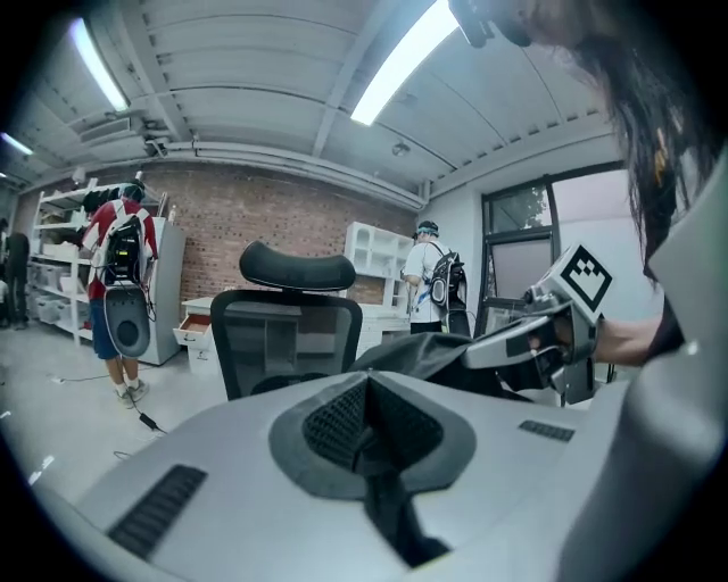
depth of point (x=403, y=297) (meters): 2.56
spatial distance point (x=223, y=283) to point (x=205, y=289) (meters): 0.25
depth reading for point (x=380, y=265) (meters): 2.38
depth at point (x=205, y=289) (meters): 1.65
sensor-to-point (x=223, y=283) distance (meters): 1.75
